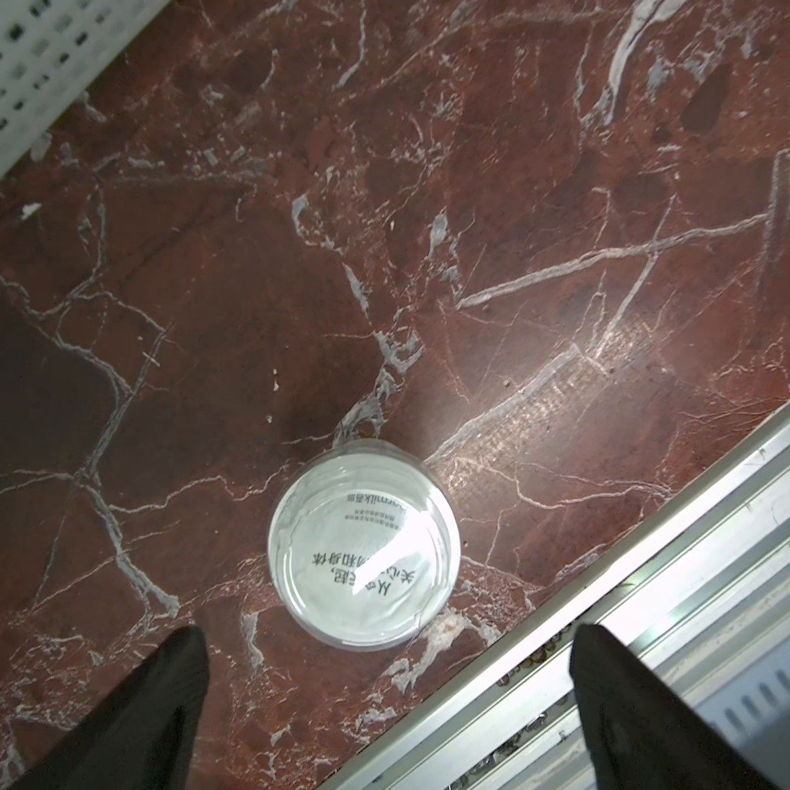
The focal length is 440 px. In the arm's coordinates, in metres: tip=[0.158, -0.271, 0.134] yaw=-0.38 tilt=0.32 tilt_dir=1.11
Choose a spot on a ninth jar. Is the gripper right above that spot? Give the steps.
Ninth jar: pixel (366, 548)
Where the gripper would land: (382, 510)
Error right in the image ≈ -0.006 m
Error up in the image ≈ -0.014 m
Image right, in the arm's axes = (cos(yaw), sin(yaw)) = (cos(-0.38), sin(-0.38)) = (0.929, -0.371)
Image up, in the arm's axes = (-sin(yaw), cos(yaw)) = (0.371, 0.929)
Move = error right × image right + error up × image up = -0.006 × (0.929, -0.371) + (-0.014) × (0.371, 0.929) = (-0.011, -0.011) m
New position = tip + move = (0.158, -0.271) + (-0.011, -0.011) = (0.147, -0.282) m
Length of the move = √((-0.011)² + (-0.011)²) = 0.016 m
Lined up (within 0.02 m)? 0.016 < 0.02, so yes
